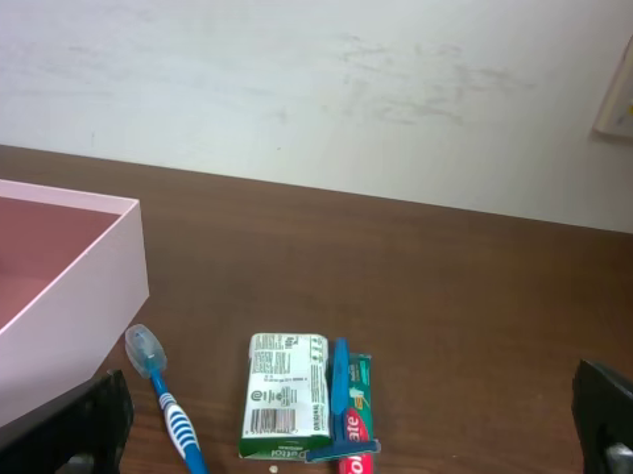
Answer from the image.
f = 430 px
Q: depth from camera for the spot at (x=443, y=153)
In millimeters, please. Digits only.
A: 589
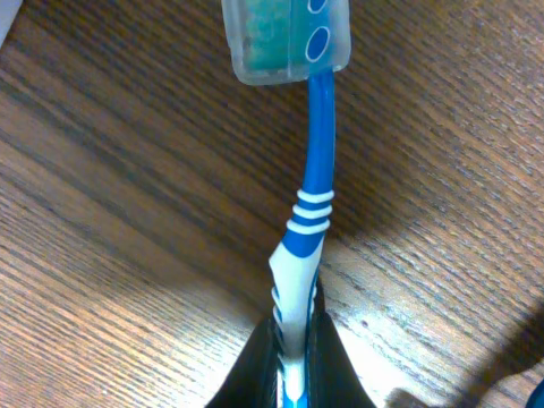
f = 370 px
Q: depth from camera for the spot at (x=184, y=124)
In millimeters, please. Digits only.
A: 88
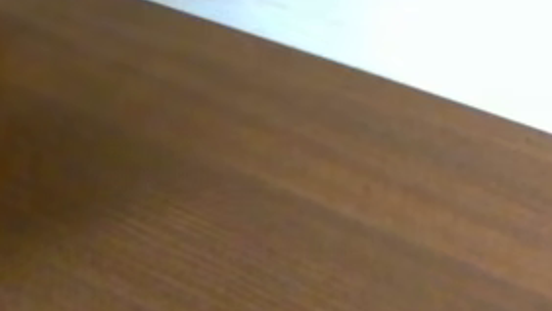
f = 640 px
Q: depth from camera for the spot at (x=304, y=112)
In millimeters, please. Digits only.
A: 532
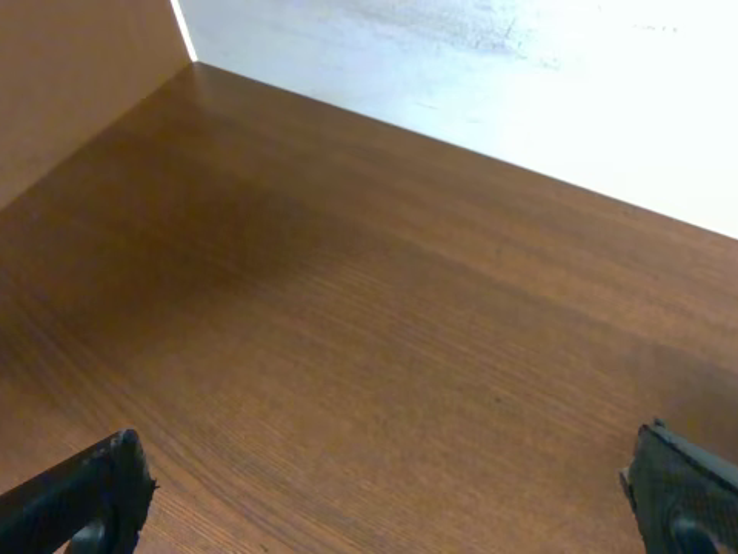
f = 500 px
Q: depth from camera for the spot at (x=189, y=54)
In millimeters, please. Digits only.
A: 678
